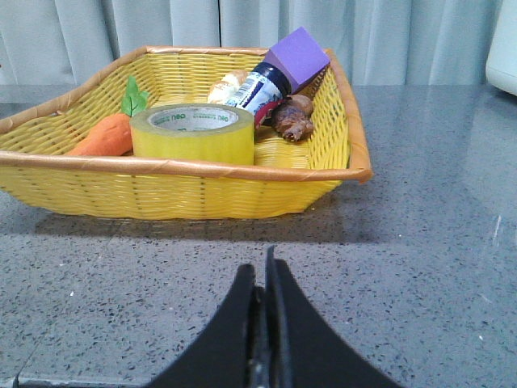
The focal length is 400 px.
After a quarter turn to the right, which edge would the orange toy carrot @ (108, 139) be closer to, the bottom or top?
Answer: Top
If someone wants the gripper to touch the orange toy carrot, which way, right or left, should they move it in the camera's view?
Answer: Left
